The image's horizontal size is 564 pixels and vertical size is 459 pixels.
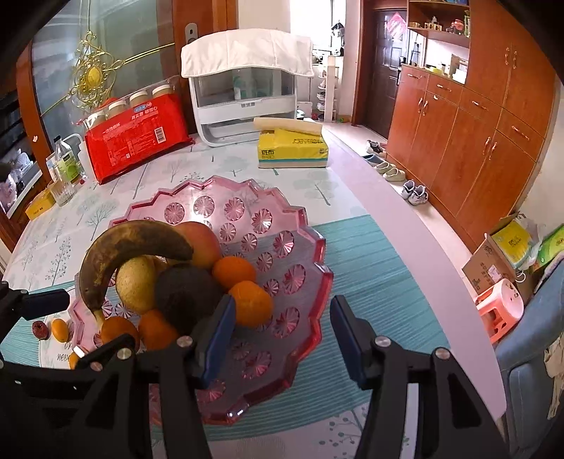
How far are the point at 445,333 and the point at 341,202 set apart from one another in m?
0.249

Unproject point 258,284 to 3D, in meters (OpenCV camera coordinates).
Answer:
(-0.025, 0.043, 0.222)

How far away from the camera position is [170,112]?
43.4 centimetres

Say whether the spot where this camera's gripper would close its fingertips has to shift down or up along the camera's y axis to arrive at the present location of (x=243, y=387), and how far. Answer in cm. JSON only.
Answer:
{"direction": "down", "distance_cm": 6.2}

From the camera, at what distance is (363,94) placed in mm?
2414

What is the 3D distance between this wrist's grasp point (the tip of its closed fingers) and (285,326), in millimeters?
47

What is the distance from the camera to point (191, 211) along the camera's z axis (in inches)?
10.47

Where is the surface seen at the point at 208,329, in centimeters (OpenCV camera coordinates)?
(-3.2, 3.8, 8.4)

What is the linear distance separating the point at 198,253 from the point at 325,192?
0.791 feet

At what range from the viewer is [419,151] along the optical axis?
1.470 metres

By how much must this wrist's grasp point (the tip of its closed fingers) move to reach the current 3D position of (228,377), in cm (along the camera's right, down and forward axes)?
(-4.4, 6.8, 1.2)

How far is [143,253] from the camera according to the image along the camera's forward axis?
163 mm

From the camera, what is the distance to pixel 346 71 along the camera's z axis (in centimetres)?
229.6

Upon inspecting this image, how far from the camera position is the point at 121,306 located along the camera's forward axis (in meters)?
0.188

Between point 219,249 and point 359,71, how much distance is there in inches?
127.51

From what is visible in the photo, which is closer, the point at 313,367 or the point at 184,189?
the point at 313,367

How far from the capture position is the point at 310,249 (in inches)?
7.58

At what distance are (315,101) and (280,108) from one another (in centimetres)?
303.8

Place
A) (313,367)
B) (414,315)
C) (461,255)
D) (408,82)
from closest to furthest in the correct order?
(313,367), (414,315), (461,255), (408,82)

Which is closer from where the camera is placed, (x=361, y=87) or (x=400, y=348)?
(x=400, y=348)

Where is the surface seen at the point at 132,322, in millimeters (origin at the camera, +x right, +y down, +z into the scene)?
(-166, 88, 184)

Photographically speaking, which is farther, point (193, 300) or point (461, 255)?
point (461, 255)

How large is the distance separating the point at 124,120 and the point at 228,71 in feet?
0.957

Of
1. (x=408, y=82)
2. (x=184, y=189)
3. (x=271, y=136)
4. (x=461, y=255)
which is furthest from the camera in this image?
(x=408, y=82)

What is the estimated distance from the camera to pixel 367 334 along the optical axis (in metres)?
0.081

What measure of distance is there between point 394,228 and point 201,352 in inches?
12.19

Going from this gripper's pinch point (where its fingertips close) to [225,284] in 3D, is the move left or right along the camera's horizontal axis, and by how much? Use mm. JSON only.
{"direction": "left", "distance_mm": 54}
